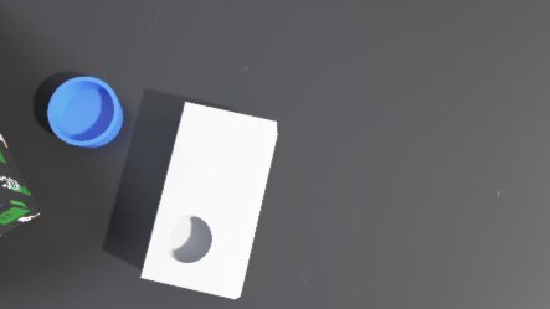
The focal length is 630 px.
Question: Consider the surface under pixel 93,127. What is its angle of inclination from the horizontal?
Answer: 0 degrees

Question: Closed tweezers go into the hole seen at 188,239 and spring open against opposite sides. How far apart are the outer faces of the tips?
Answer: 20 millimeters

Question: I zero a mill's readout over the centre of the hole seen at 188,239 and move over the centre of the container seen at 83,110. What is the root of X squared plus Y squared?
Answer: 75 millimeters

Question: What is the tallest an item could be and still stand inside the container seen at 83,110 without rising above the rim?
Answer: 10 millimeters

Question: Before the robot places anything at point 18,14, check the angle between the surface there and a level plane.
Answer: 0 degrees

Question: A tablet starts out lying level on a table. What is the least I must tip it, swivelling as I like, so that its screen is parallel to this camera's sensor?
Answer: 10 degrees

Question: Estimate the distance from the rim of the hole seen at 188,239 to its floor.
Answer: 12 millimeters

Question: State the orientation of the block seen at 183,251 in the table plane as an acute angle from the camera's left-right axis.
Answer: 77 degrees

